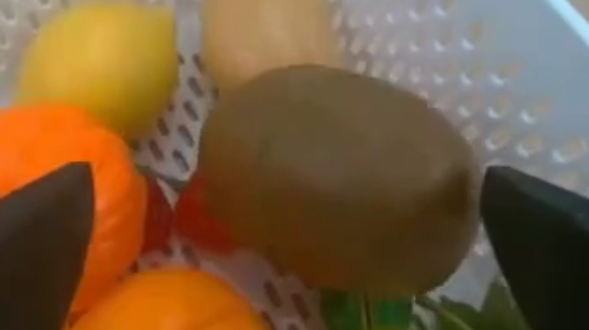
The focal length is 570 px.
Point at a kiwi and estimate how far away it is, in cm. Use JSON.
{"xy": [339, 172], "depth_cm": 12.5}
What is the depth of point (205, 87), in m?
0.193
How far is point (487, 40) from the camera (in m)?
0.133
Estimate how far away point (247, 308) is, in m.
0.136
